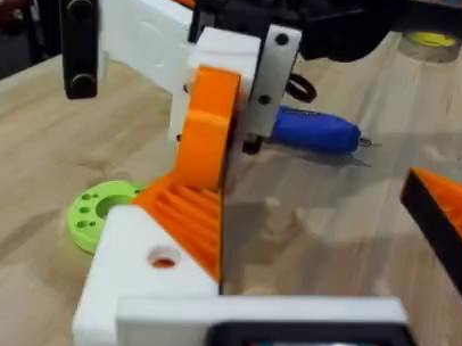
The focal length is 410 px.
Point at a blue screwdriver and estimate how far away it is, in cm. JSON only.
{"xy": [316, 130], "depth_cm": 48.3}
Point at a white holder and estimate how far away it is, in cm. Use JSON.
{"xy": [133, 274], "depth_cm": 14.0}
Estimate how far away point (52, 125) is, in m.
0.555
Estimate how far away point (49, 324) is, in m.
0.312
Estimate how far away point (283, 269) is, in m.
0.359
